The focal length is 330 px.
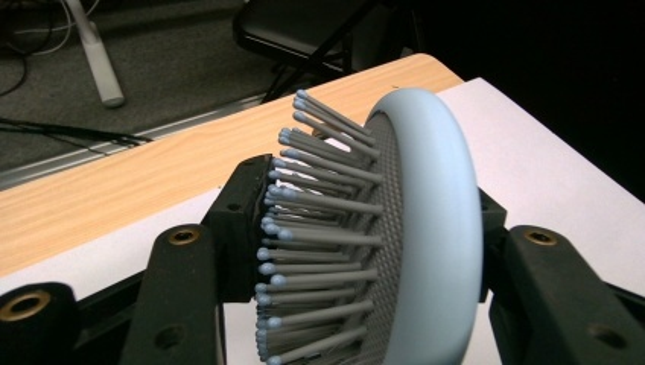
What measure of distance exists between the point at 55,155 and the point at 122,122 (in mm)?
223

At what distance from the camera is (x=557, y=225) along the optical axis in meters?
0.339

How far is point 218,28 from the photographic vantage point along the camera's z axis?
1.543 metres

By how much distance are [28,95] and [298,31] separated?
3.352 ft

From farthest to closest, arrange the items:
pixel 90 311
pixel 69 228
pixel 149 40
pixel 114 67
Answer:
pixel 149 40 → pixel 114 67 → pixel 69 228 → pixel 90 311

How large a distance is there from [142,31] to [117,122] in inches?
21.77

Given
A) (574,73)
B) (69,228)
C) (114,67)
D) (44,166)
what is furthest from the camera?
(114,67)

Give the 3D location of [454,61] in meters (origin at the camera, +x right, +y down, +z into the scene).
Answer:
(0.487, -0.446, 1.212)

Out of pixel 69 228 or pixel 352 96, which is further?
pixel 352 96

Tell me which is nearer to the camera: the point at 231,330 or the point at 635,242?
the point at 231,330

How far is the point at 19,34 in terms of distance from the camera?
4.315 feet

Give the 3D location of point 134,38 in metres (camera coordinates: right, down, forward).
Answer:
(-0.808, -0.620, 1.413)

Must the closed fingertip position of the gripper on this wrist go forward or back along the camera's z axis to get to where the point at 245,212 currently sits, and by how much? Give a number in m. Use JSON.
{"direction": "back", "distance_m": 0.033}

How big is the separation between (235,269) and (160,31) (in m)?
1.701

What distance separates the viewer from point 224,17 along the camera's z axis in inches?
62.89

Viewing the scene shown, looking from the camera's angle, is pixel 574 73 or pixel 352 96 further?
pixel 574 73

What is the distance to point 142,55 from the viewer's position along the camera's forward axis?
1.359 meters

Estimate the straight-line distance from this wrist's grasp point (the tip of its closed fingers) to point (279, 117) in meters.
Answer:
0.305

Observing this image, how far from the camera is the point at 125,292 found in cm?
6.8

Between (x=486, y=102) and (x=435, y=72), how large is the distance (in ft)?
0.317

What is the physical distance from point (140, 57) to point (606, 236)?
1.565 meters

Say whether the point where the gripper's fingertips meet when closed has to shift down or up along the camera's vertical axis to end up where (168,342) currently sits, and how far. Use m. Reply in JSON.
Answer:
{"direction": "down", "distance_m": 0.017}

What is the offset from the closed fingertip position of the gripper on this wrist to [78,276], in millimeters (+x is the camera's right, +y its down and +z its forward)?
(-193, 63, 133)

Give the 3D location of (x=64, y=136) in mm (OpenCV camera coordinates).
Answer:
(-853, -154, 1084)

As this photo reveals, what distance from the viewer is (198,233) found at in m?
0.075

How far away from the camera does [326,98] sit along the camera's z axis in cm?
43.0

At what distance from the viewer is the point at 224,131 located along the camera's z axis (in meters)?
0.376
